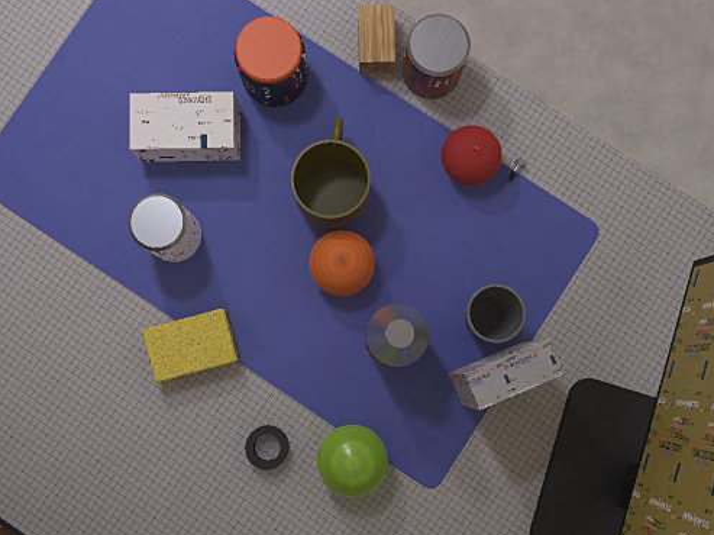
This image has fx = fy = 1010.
From the camera's viewpoint, the closer of the block at (377, 39) and the box at (506, 374) is the box.
The sponge at (190, 345) sits 1.20 m from the camera.
distance from pixel (469, 354) to the block at (377, 39) is roughly 0.40 m
The estimated depth of pixel (186, 238) from the camera is 1.15 m.
The scene depth at the monitor at (687, 444) is 1.01 m.
The distance between the lens and pixel (607, 431) is 1.22 m.
From the box at (506, 374) to the monitor at (687, 444) it is 0.19 m.
